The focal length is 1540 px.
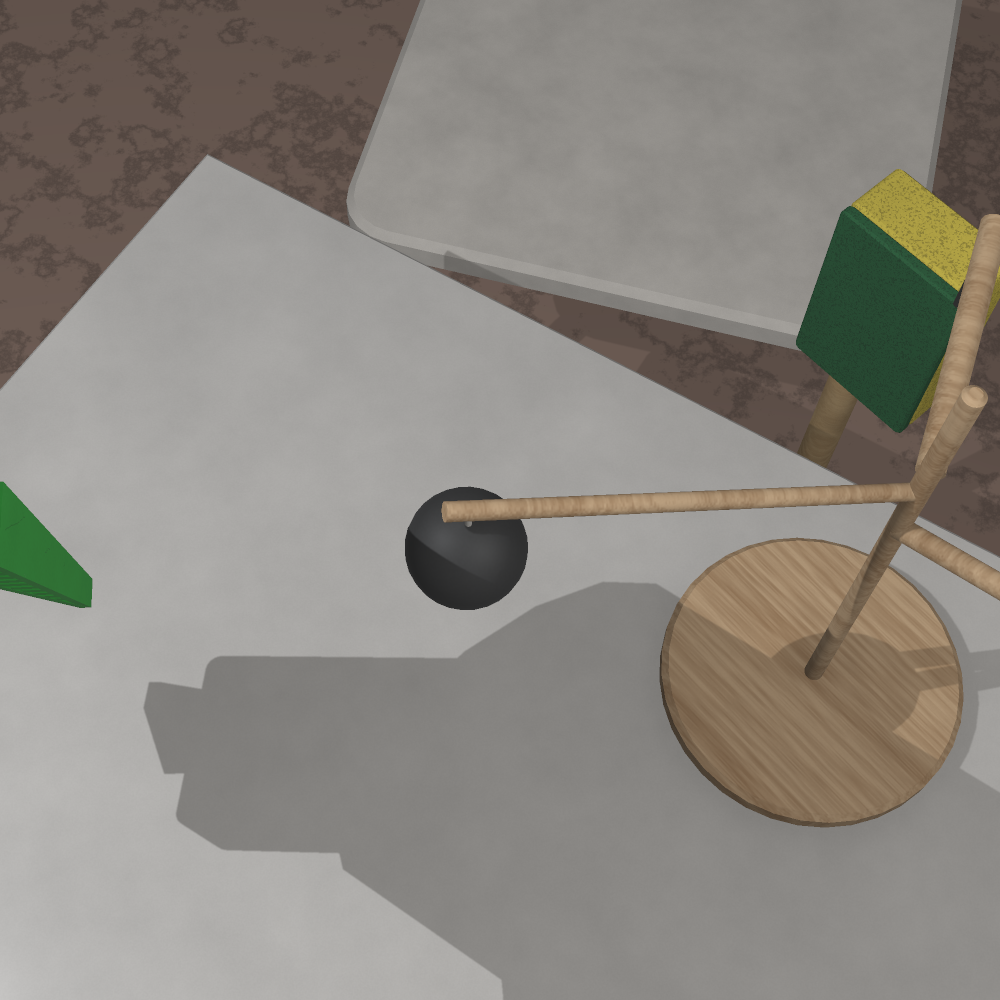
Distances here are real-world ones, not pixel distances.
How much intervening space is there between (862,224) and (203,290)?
361 mm

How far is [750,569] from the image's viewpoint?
0.746 metres

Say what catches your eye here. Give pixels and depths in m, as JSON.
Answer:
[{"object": "ball", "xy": [464, 553], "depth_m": 0.513}]

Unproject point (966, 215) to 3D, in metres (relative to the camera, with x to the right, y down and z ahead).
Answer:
(0.536, -0.327, 1.772)

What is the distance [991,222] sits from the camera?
58.7 cm

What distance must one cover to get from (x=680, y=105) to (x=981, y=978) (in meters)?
0.770

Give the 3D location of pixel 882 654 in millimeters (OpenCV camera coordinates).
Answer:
(181, 73, 728)

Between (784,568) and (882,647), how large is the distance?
2.33 inches

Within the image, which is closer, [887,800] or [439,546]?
[439,546]

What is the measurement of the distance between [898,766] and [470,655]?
8.03 inches

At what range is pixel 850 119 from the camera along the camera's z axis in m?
1.233

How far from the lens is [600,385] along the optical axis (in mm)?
808

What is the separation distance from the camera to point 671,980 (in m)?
0.670

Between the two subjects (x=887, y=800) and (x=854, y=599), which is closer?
(x=854, y=599)

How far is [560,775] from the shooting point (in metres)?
0.711

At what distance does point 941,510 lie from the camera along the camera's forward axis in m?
1.594

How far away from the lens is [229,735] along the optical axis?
0.715 meters
